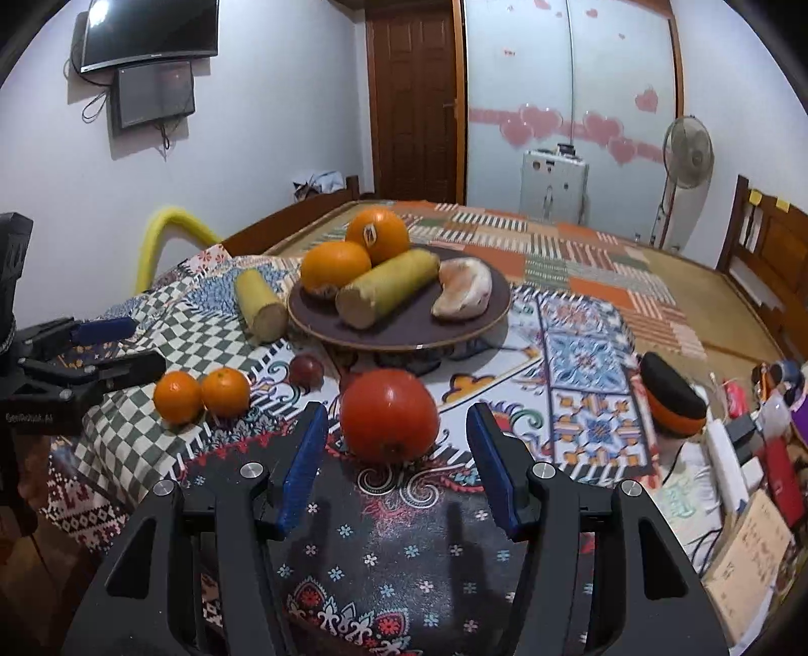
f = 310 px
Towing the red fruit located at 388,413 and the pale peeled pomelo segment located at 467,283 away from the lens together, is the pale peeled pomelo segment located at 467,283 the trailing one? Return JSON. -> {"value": "no"}
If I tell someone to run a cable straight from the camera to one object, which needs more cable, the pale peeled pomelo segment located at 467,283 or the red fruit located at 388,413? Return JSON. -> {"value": "the pale peeled pomelo segment"}
